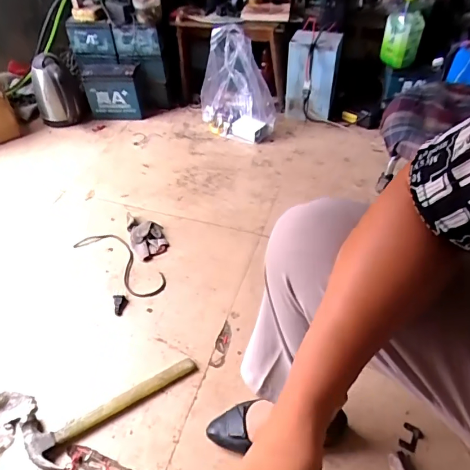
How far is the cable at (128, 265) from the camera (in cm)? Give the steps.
Edge pixels: (89, 236), (159, 293)
Physical size ≈ 22.4 cm
Size in the image = √((159 - 89)² + (293 - 236)²) = 90 px
Focal length ≈ 420 px
Depth = focal length × physical size / size in the image = 420 × 22.4 / 90 = 104.5 cm
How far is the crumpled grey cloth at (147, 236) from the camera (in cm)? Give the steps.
Edge pixels: (127, 212), (166, 250)
Physical size ≈ 14.2 cm
Size in the image = √((166 - 127)² + (250 - 212)²) = 54 px
Depth = focal length × physical size / size in the image = 420 × 14.2 / 54 = 110.4 cm
